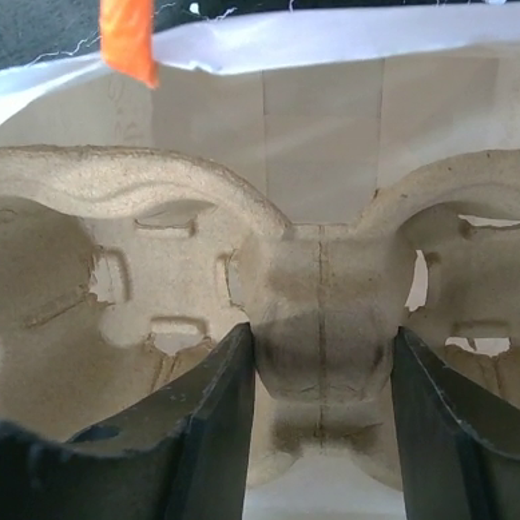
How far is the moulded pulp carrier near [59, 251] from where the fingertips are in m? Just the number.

0.085

